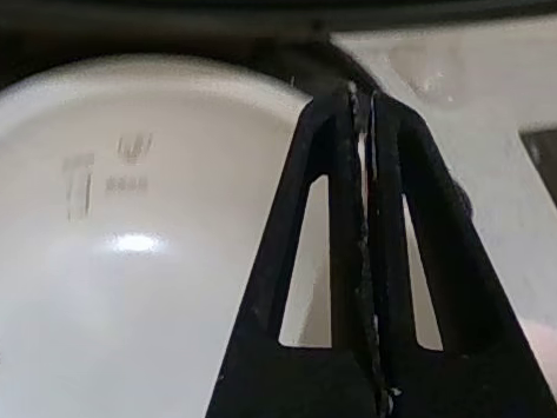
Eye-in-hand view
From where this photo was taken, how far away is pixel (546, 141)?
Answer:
About 26.3 inches
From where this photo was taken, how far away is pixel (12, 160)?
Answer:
About 11.9 inches
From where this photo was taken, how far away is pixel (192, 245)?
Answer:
About 15.6 inches
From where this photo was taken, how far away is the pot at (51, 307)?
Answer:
About 14.4 inches
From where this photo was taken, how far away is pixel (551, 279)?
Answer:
About 23.5 inches
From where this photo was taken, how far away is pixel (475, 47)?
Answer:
About 26.5 inches
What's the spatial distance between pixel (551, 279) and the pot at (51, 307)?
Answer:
About 15.5 inches
